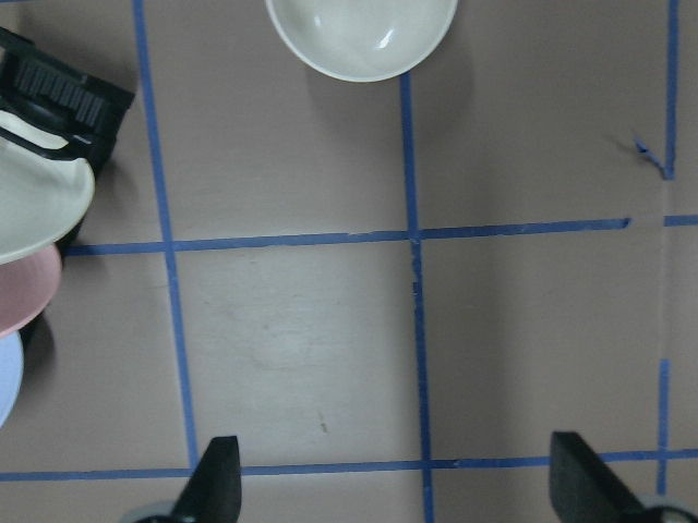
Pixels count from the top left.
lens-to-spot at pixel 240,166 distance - 19.4 inches
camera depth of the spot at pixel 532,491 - 20.9 inches
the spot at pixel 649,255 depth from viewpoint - 19.2 inches
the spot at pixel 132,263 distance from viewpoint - 20.1 inches
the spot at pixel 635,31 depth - 18.0 inches
